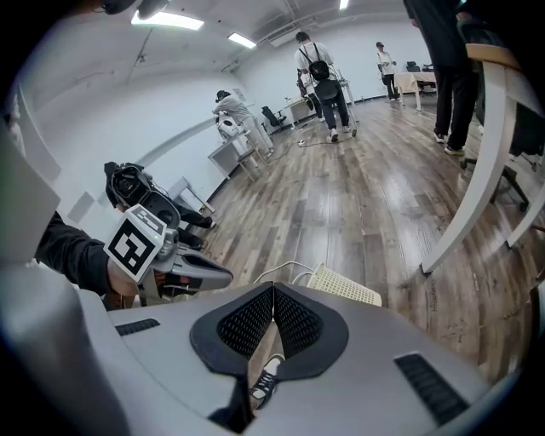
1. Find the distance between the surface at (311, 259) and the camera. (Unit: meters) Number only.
0.721
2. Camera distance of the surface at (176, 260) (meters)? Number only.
0.157
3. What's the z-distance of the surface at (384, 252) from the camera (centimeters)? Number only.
52.4
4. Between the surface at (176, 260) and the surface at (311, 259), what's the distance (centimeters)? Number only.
69.0
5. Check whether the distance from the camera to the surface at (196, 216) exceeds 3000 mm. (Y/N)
N
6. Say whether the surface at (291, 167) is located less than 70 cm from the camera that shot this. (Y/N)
N
